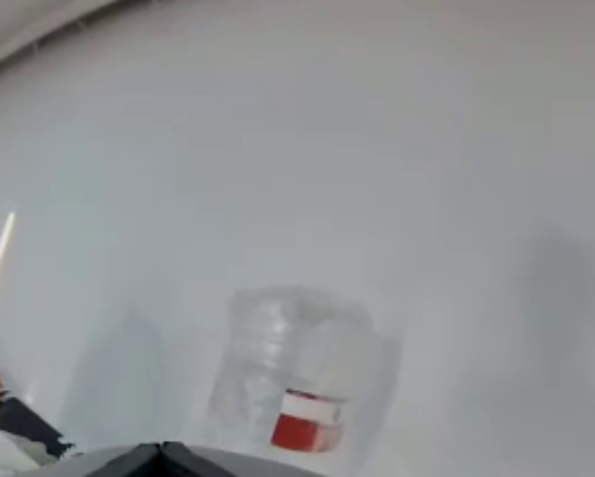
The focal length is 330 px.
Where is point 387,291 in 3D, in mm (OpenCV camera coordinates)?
(210, 119, 814)

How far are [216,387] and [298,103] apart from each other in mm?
855

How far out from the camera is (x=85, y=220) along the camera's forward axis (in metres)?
1.099

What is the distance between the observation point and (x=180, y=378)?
2.713 feet

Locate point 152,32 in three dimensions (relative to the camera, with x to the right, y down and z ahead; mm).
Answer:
(-613, -1021, 1396)

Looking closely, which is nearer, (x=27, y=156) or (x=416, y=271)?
(x=416, y=271)

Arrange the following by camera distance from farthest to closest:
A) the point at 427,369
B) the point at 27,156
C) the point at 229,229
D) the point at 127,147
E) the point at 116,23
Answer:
the point at 116,23 → the point at 27,156 → the point at 127,147 → the point at 229,229 → the point at 427,369

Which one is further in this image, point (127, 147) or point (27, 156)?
point (27, 156)

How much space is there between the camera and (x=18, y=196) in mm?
1264

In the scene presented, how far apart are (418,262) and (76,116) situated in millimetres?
1542

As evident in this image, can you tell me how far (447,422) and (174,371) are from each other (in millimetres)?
682

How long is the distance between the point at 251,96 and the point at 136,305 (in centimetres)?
78.7

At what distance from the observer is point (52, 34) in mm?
1755

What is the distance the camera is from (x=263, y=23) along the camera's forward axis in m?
1.216

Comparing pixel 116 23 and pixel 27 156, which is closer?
pixel 27 156

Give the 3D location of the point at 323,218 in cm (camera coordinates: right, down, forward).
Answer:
(6.6, -5.1, 90.9)

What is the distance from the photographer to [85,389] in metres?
0.861

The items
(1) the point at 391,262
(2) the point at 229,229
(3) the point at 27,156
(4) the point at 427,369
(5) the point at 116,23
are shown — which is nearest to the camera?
(4) the point at 427,369

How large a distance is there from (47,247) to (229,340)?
1.030 m

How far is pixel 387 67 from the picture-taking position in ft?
3.356

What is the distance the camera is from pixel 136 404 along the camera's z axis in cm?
82.0

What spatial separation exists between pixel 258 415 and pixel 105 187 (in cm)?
104.0

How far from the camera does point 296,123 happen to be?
102.7 cm
